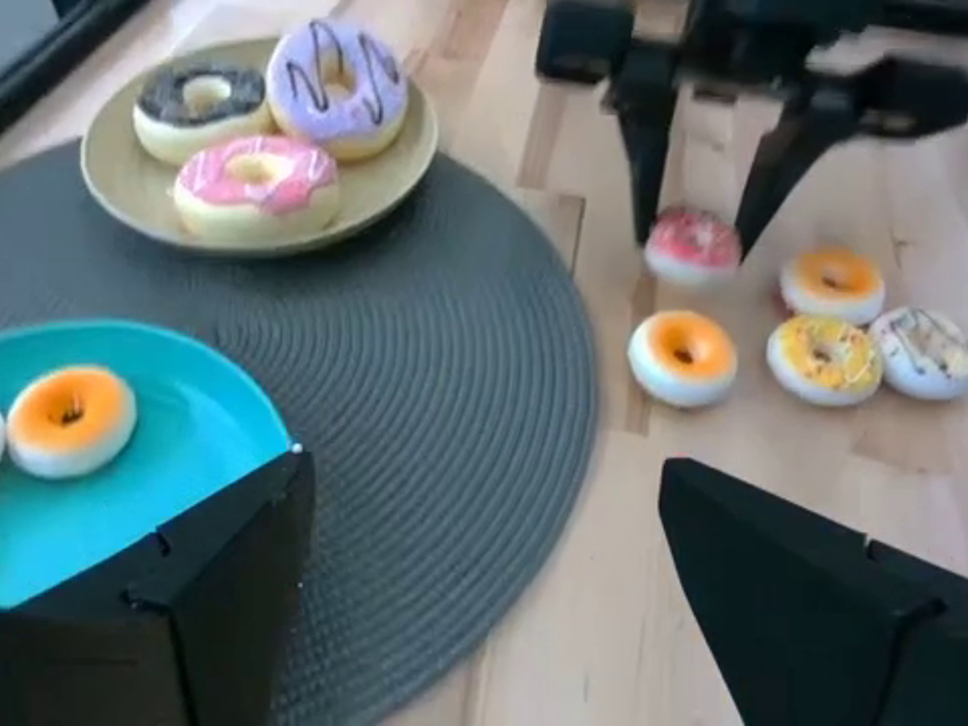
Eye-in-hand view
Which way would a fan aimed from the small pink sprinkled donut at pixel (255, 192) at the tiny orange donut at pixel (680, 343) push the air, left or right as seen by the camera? Right.
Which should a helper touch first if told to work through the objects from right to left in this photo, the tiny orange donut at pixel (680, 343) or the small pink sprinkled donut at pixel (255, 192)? The tiny orange donut.
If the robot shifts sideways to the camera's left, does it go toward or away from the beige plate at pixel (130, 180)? Toward.
